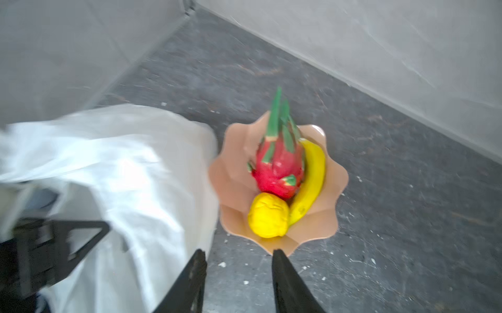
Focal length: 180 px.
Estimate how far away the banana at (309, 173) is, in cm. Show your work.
True span ≈ 12.6 cm
Edges: (304, 215), (314, 143)
Span in pixels = √((314 − 304)² + (215 − 143)²) = 73 px
Depth = focal length × true span / span in pixels = 180 × 12.6 / 73 = 31.1 cm
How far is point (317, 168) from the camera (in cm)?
33.0
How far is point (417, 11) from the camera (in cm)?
32.1
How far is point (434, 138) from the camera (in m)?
0.418
